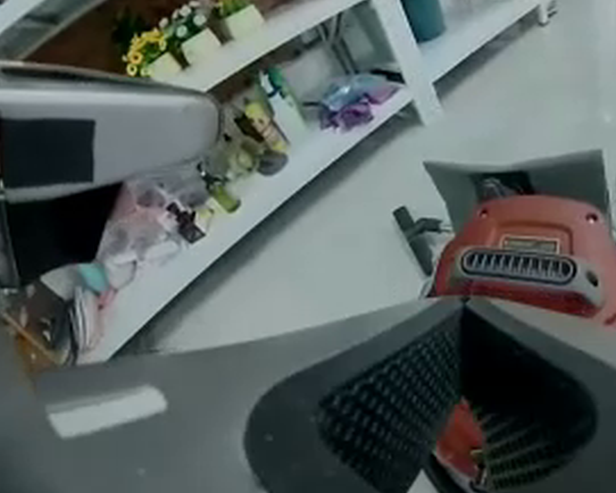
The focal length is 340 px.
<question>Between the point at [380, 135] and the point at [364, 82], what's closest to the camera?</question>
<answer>the point at [364, 82]</answer>
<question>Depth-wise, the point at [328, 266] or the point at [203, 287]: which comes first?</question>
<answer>the point at [328, 266]</answer>
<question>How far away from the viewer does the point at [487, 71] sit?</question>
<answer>1210 mm</answer>
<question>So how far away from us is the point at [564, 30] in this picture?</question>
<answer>1083 mm</answer>
